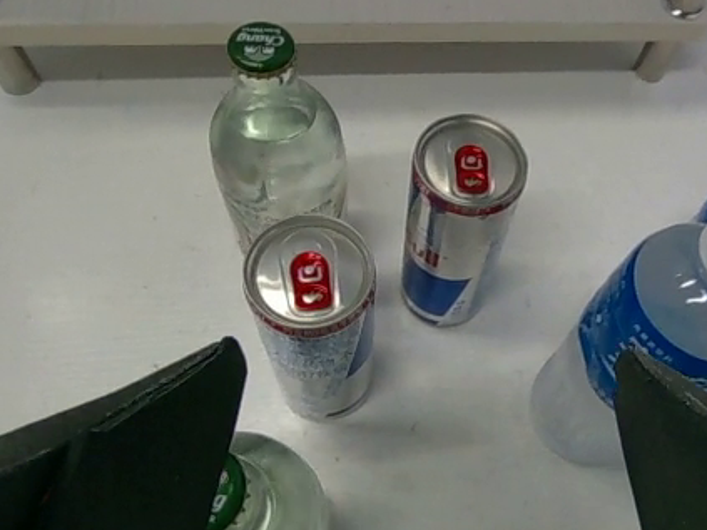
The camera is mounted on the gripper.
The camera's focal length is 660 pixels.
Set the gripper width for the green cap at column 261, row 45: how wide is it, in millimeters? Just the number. 26
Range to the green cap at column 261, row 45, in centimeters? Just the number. 26.2
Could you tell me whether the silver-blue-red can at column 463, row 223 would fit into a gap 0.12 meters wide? yes
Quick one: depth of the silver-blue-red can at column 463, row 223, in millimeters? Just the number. 295
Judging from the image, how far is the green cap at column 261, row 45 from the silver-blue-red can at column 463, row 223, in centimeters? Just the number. 11.2
